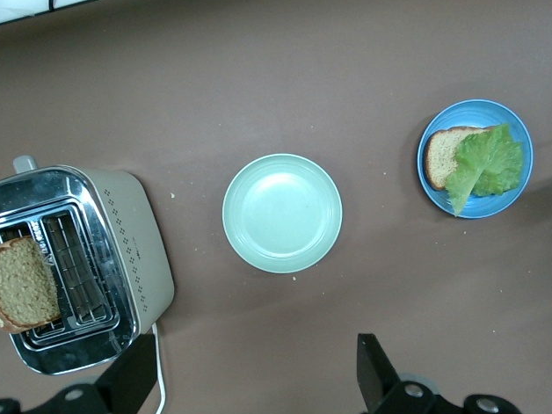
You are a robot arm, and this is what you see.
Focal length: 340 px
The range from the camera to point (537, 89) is 58.4 cm.
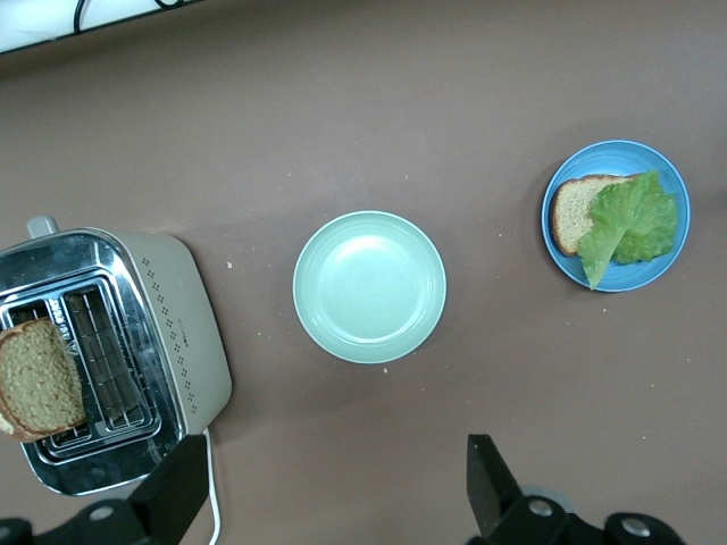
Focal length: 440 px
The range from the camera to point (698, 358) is 61.1 cm.
